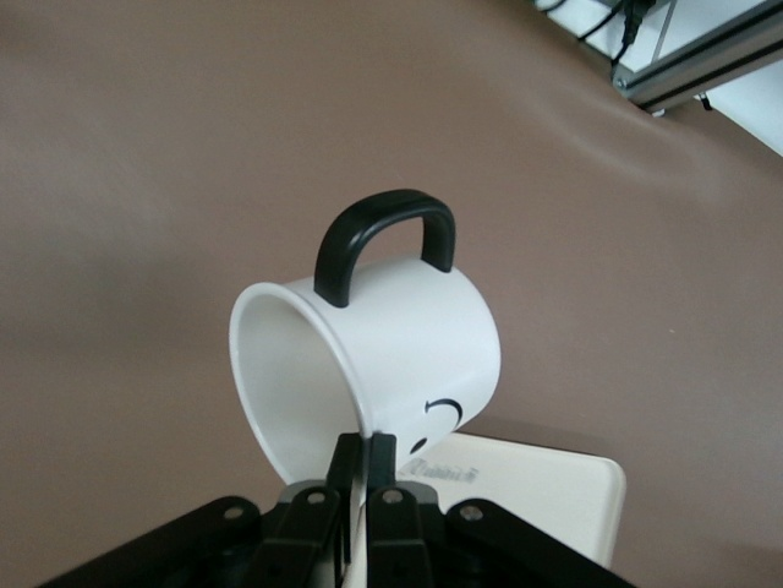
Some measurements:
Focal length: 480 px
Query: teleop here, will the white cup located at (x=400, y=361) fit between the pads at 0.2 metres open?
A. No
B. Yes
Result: B
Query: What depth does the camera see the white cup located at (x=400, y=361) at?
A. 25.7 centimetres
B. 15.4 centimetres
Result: B
